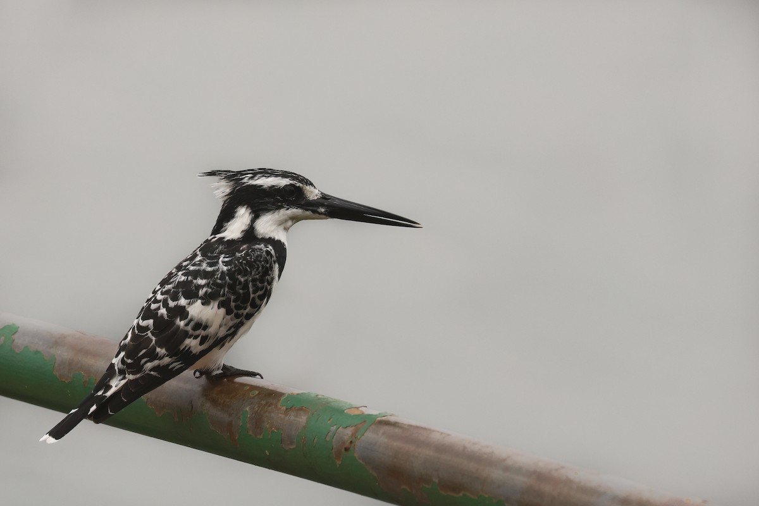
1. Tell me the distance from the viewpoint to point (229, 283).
667 millimeters
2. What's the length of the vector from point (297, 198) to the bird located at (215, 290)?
78 millimeters
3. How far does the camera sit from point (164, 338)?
640 millimeters
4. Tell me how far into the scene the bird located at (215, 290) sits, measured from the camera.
662 millimeters
